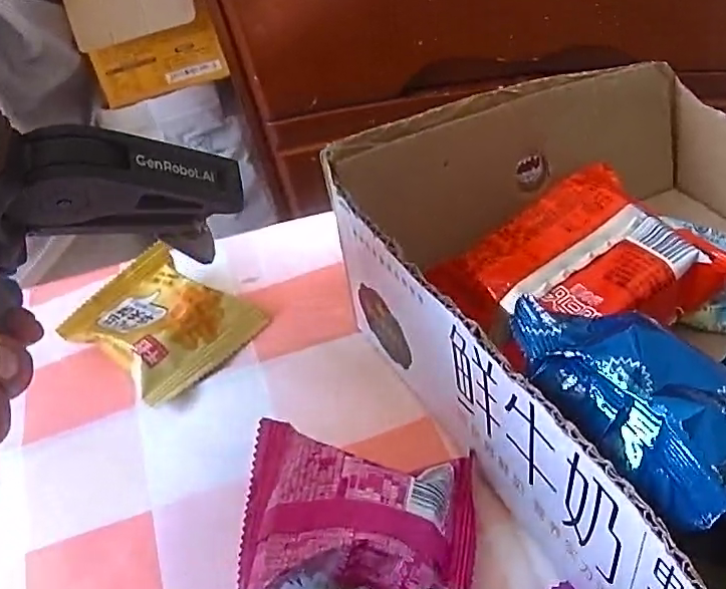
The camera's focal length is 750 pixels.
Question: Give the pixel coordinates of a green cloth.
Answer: Green cloth not found.

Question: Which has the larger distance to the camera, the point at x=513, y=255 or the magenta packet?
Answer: The point at x=513, y=255.

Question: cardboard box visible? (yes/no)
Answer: Yes.

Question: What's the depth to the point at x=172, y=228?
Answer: 27.4 centimetres.

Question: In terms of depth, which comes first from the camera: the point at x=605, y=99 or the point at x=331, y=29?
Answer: The point at x=605, y=99.

